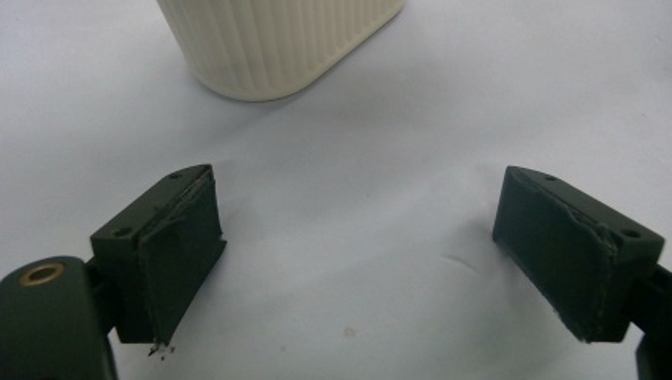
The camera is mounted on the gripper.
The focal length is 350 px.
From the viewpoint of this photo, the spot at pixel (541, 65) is 13.1 cm away.
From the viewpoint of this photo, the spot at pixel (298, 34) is 10.2 cm away.
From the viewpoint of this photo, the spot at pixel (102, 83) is 12.3 cm away.
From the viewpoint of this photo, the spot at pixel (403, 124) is 11.9 cm away.
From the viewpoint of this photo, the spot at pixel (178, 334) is 9.1 cm away.
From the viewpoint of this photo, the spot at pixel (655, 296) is 5.8 cm away.
